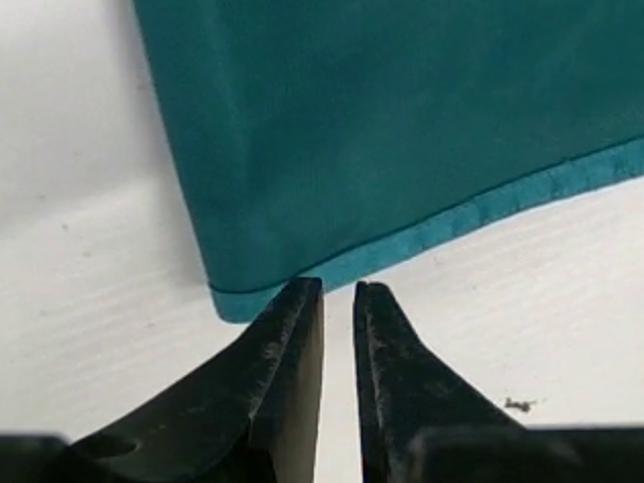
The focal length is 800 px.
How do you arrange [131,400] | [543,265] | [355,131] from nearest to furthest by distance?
[355,131] < [131,400] < [543,265]

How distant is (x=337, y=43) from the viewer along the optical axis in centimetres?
17.7

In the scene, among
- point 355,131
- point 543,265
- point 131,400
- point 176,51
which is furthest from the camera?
point 543,265

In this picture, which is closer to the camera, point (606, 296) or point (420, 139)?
point (420, 139)

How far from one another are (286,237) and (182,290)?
29 mm

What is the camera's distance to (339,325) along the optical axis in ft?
0.722

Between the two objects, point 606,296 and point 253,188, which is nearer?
point 253,188

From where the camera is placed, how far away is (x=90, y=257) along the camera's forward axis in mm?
187

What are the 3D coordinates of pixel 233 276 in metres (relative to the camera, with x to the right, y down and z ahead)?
(-0.021, 0.008, 0.195)

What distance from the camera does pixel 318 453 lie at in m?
0.241

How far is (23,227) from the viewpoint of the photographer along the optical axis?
0.179 metres

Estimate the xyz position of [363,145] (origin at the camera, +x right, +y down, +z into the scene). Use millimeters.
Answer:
(10, -23, 191)

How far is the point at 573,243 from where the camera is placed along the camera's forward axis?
0.765 ft

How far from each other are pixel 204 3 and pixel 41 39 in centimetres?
3.3

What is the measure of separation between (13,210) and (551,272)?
0.149 meters

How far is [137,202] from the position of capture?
184 millimetres

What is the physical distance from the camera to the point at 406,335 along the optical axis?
0.112 metres

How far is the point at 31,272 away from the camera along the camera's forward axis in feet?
0.605

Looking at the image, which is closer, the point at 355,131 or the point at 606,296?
the point at 355,131

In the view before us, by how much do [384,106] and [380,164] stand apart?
0.015 metres

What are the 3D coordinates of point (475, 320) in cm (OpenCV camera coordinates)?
(4.6, 2.3, 23.6)

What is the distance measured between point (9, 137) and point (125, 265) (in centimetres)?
4.0

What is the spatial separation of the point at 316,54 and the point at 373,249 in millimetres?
55
